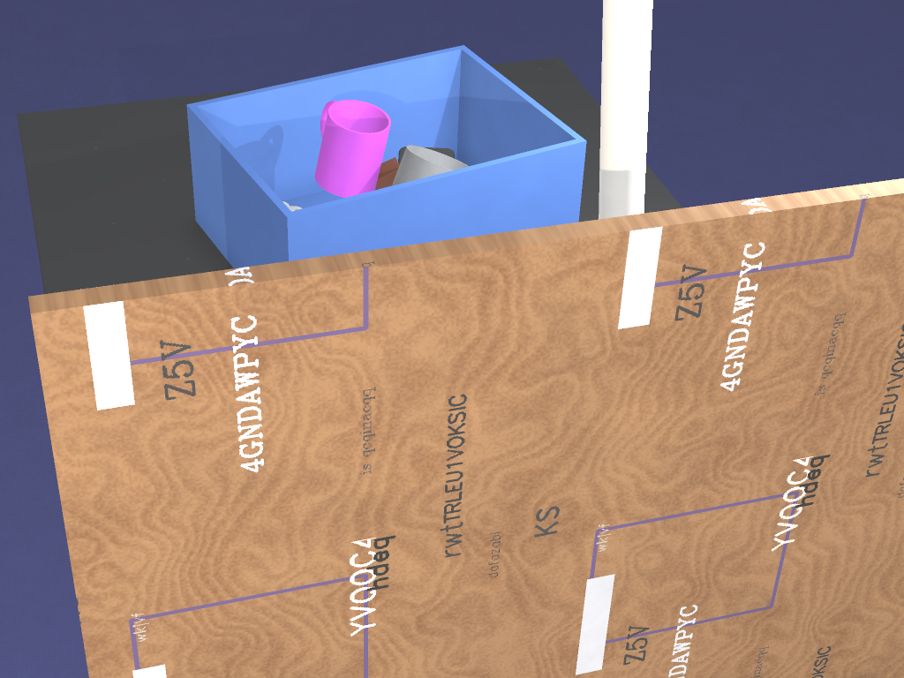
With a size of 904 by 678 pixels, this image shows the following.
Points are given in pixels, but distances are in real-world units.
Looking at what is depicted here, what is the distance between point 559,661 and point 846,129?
2.543 metres

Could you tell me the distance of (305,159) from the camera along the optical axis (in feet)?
6.541

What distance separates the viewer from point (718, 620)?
1360mm

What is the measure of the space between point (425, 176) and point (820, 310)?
2.439ft

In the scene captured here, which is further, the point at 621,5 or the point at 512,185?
the point at 512,185

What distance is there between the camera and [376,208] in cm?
171.9

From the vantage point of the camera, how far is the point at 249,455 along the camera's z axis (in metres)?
1.084

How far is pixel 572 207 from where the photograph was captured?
1.878m

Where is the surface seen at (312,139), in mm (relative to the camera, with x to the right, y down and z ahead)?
(-185, -264, 1982)

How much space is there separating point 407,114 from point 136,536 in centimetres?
105.8

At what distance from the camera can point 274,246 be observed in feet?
5.663

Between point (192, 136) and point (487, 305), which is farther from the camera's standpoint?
point (192, 136)

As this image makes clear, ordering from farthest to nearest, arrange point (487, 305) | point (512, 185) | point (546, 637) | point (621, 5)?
point (512, 185), point (546, 637), point (621, 5), point (487, 305)

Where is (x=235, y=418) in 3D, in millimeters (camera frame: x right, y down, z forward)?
(-154, 57, 1061)

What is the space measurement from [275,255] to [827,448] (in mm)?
722

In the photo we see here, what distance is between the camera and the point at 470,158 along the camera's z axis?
82.16 inches

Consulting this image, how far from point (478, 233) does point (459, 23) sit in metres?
2.298

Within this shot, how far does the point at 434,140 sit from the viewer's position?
208.7 centimetres

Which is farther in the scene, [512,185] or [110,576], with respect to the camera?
[512,185]

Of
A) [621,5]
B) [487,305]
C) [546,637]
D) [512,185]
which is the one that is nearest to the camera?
[487,305]

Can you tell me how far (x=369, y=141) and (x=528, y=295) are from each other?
31.23 inches

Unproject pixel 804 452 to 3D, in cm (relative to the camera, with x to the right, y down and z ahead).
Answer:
(29.7, 9.6, 126.2)

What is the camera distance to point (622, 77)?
4.065 feet
